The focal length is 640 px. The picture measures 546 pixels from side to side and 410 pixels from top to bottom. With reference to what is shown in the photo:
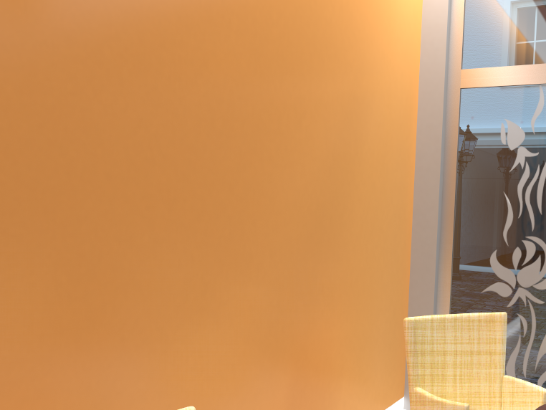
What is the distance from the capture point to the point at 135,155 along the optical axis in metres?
2.33

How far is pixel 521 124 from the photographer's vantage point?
461 centimetres

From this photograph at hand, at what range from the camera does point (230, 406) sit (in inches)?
115

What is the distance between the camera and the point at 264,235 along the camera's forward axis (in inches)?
122

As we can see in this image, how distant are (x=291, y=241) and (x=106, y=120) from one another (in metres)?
1.41

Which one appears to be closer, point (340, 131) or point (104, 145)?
point (104, 145)

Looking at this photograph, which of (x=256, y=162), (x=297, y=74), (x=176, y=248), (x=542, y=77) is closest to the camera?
(x=176, y=248)

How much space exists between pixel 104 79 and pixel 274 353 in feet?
5.52

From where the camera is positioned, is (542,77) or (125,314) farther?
(542,77)

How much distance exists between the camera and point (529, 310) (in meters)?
4.56

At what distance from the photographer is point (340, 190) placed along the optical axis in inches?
150

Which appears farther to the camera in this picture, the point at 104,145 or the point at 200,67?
the point at 200,67

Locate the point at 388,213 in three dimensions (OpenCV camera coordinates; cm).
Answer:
(82, 6, 450)

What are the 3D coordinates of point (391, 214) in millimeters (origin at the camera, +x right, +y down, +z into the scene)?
(849, 69, 4550)

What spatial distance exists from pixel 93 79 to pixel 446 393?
256cm

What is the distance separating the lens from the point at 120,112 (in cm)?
225

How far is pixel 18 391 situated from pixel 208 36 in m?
1.56

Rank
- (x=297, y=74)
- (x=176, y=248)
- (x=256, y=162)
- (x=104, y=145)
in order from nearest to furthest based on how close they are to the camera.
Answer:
(x=104, y=145) < (x=176, y=248) < (x=256, y=162) < (x=297, y=74)

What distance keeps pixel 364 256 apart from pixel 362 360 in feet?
2.28

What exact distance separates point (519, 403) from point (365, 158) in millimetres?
1705

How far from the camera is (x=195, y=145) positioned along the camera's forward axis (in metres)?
2.62

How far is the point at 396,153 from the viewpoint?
4588 mm

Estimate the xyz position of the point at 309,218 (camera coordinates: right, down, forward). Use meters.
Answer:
(0.20, 0.07, 3.49)
